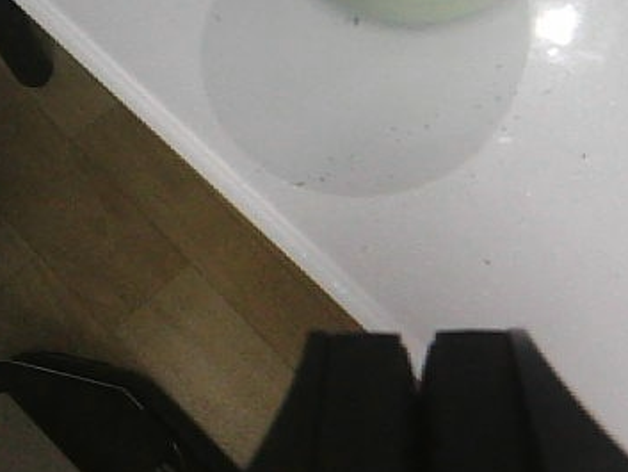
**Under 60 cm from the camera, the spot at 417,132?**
yes

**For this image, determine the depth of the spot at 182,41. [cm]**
37.5 cm

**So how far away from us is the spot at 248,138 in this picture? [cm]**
35.9 cm

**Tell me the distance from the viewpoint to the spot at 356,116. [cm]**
35.9 cm

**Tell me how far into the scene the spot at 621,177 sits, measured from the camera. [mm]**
344 mm

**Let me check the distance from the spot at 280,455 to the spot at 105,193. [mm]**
1135 mm

